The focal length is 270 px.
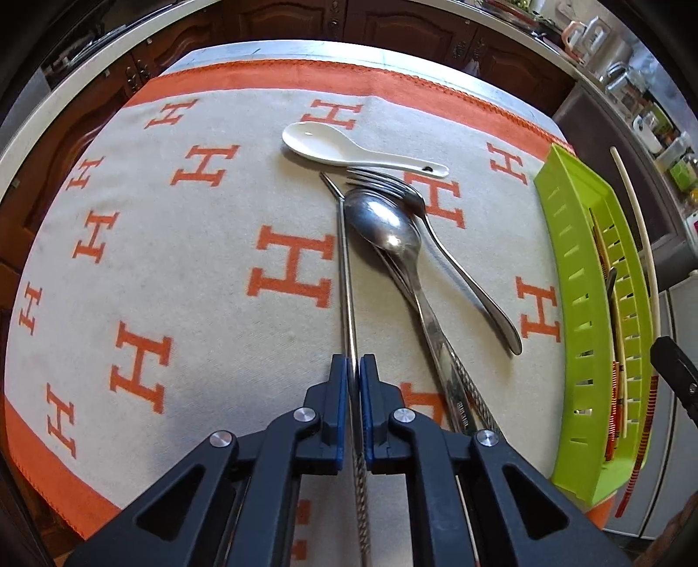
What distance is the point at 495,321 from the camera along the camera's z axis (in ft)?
0.488

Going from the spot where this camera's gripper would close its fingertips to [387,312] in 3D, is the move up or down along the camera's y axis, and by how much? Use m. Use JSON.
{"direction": "up", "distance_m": 0.025}

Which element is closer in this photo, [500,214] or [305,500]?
[305,500]

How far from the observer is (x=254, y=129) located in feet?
0.593

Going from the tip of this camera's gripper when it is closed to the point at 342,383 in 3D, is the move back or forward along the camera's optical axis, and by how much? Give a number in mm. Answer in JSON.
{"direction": "back", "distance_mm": 32}

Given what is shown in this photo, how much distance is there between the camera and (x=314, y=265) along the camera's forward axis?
5.87 inches

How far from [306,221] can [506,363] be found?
0.505 ft

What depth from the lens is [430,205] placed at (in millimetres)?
173

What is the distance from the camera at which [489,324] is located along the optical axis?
0.494ft

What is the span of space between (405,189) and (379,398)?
133 millimetres

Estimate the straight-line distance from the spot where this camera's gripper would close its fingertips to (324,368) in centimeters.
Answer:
1.2

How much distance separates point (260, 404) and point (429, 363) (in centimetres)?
9.2

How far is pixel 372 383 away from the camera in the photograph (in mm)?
95

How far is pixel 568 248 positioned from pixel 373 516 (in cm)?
23.3

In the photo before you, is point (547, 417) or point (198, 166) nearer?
point (547, 417)

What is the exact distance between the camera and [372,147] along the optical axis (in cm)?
18.5

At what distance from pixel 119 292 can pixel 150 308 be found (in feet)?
0.109

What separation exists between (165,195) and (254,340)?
13.0 centimetres

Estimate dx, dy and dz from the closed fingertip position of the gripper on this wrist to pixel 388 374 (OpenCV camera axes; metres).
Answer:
(0.022, 0.006, 0.004)

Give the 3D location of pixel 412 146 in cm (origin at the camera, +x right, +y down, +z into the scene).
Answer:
(5.3, -12.2, 19.1)

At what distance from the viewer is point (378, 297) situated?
0.147m

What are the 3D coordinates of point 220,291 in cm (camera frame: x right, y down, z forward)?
(-7.1, -0.3, 13.8)

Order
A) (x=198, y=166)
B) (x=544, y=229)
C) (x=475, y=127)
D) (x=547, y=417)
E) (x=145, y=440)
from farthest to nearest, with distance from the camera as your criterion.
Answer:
1. (x=475, y=127)
2. (x=544, y=229)
3. (x=198, y=166)
4. (x=547, y=417)
5. (x=145, y=440)

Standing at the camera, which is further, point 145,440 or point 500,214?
point 500,214

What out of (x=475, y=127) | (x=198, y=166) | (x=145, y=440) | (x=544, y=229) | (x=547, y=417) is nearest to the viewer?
(x=145, y=440)

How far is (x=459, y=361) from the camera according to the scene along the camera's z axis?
137 millimetres

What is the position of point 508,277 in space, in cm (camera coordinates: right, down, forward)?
(11.3, -1.3, 16.4)
